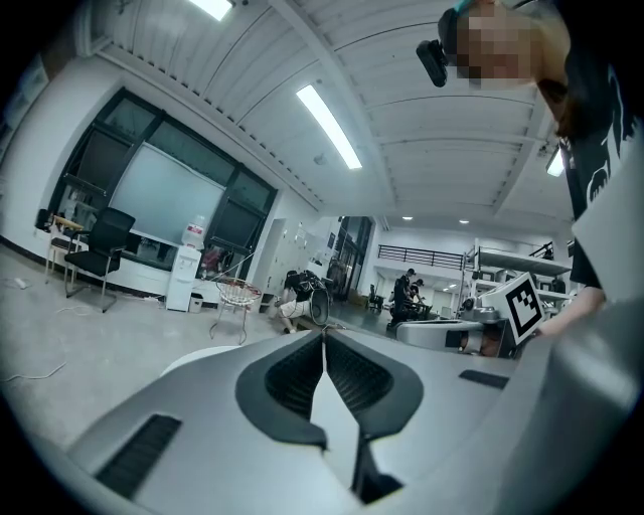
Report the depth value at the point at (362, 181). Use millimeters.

~2590 millimeters.

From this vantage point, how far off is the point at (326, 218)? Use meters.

~4.161 meters.

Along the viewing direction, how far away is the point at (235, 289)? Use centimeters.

~227.8 centimeters.

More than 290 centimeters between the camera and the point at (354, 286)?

Yes.

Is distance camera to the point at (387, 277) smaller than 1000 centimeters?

Yes.

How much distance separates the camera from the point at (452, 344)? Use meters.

~0.122 meters.

